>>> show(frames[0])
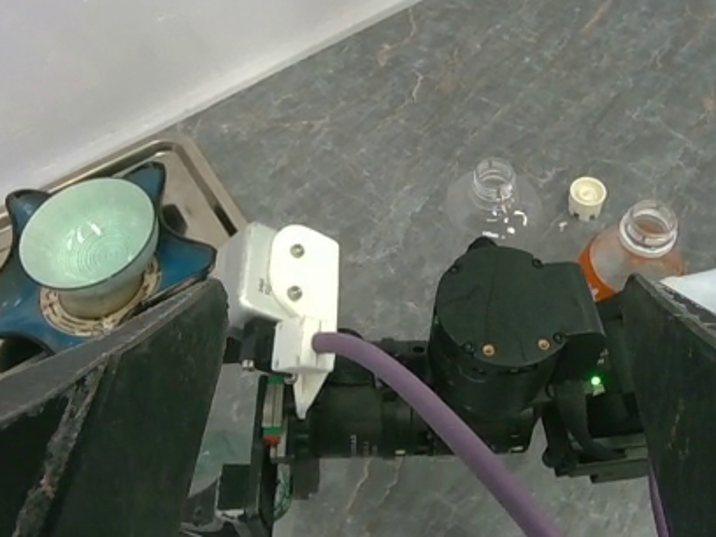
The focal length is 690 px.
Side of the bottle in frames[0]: right.
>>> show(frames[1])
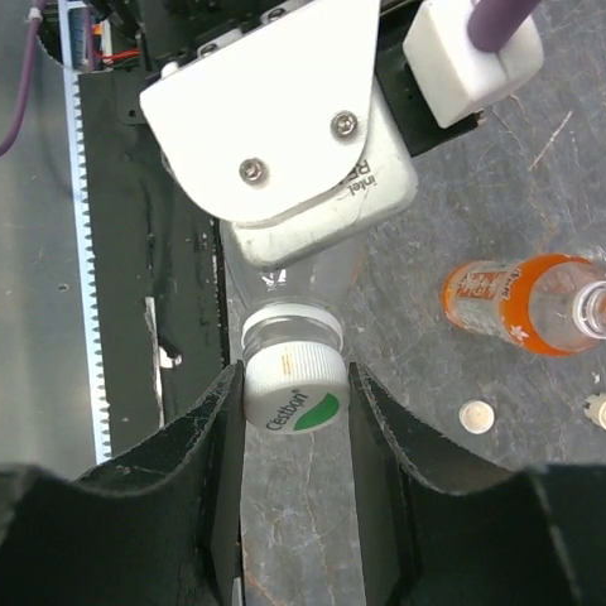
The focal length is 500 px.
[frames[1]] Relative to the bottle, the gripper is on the left.
